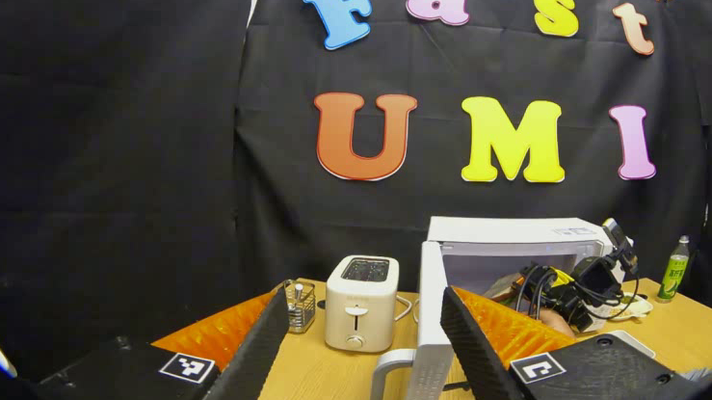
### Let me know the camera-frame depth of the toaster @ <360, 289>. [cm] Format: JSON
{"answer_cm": 48.1}

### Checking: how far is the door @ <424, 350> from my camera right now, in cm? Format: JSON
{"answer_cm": 20.8}

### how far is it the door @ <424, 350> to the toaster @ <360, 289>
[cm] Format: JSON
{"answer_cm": 27.9}

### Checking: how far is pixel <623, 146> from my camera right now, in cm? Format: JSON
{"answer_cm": 69.7}

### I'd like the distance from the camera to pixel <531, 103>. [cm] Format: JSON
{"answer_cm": 79.7}

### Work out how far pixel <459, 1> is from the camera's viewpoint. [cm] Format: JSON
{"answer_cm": 78.3}

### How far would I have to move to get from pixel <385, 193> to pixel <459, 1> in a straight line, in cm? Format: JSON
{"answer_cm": 77.2}

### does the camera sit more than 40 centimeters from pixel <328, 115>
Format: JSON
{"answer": true}

